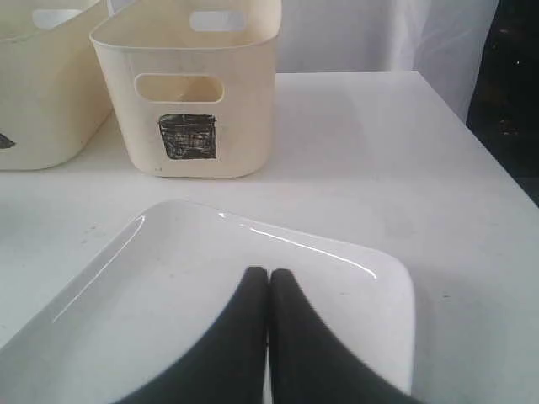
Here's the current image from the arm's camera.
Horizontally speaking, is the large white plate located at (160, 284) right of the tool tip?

No.

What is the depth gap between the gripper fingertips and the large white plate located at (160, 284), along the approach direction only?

19.0 cm.

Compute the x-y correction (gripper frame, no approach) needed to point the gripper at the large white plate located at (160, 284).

Left: 8.6 cm, down: 12.2 cm.

